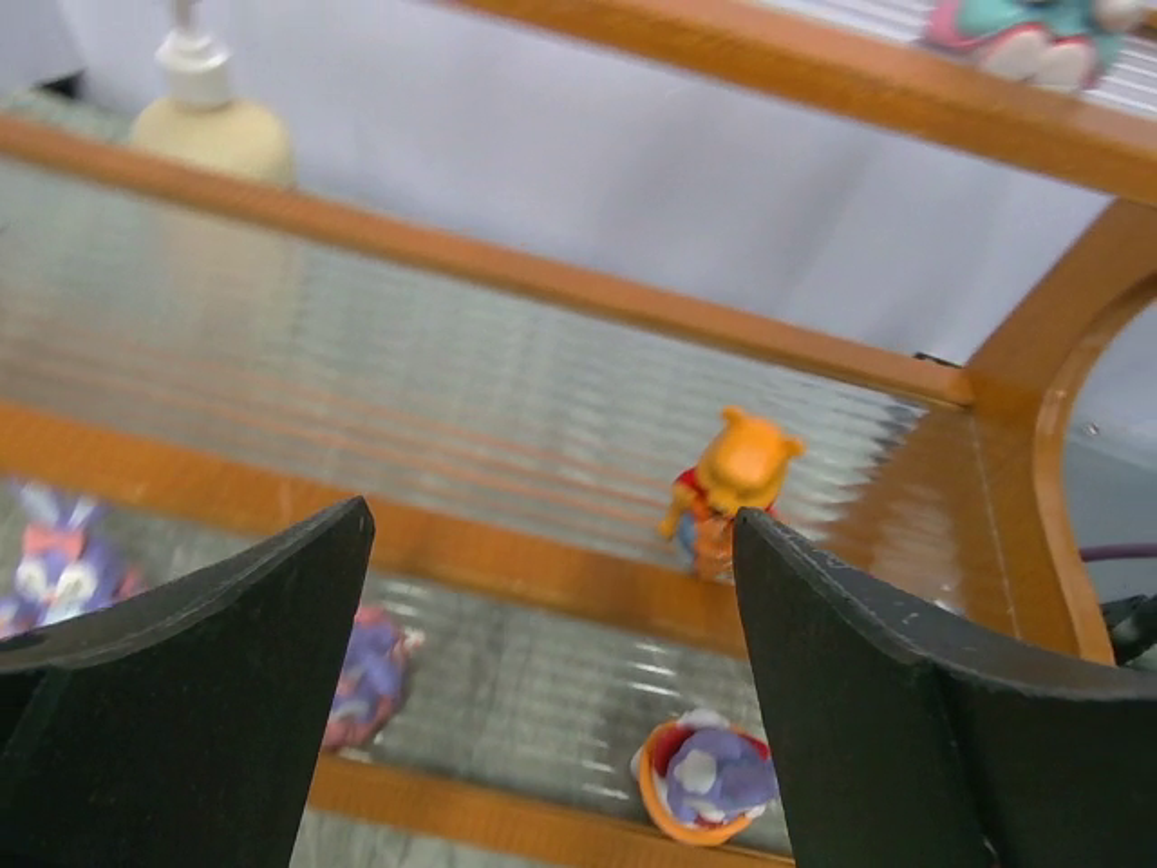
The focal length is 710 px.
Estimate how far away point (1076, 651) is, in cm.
20.1
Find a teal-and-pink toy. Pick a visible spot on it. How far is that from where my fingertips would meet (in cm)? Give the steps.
Where the fingertips would meet: at (547, 523), depth ≈ 14.9 cm
Teal-and-pink toy: at (1013, 29), depth ≈ 12.9 cm
Ahead = object depth - fingertip depth = 12.9 - 14.9 = -2.0 cm
Right of the fingertips ≈ 8.6 cm
Down from the fingertips ≈ -9.3 cm
Distance = √(ahead² + right² + down²) = √((-2.0)² + 8.6² + (-9.3)²) = 12.8 cm
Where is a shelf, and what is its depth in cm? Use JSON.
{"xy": [543, 270], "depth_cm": 27.5}
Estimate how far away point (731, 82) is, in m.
0.123
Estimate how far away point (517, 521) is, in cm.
38.9
